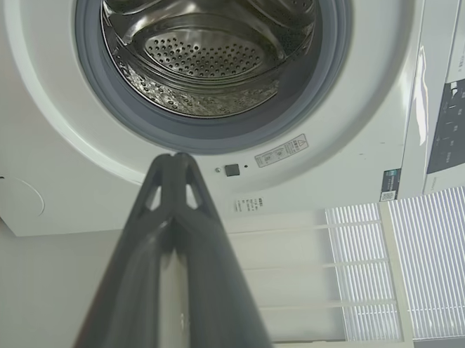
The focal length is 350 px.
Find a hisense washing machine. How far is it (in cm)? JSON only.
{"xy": [223, 29], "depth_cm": 80.3}
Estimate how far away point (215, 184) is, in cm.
56.9
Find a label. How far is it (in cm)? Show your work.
Location: (295, 145)
Edge pixels: (257, 163), (306, 140)
Span in pixels = √((306 − 257)² + (163 − 140)²) = 54 px
Physical span ≈ 8.3 cm
Distance from the camera = focal length × physical span ÷ span in pixels = 350 × 8.3 ÷ 54 = 53.8 cm
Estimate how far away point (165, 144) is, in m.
0.534
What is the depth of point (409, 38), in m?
0.395
